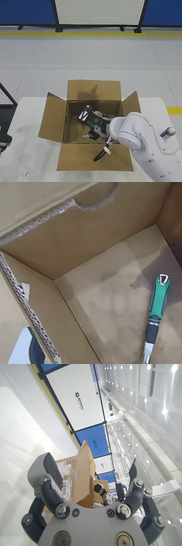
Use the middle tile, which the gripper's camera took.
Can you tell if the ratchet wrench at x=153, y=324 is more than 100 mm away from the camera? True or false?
True.

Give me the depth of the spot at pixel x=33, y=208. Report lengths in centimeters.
Along the camera's viewing axis, the spot at pixel x=33, y=208 is 18.5 cm out.

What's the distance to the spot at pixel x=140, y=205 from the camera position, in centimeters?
Along the camera's viewing axis, the spot at pixel x=140, y=205 is 25.0 cm out.

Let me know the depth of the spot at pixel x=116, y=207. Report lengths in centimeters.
In camera coordinates, the spot at pixel x=116, y=207 has a depth of 22.7 cm.

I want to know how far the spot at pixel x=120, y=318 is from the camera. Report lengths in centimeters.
The range from the camera to the spot at pixel x=120, y=318 is 30.0 cm.

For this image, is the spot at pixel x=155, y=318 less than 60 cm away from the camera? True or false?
True.

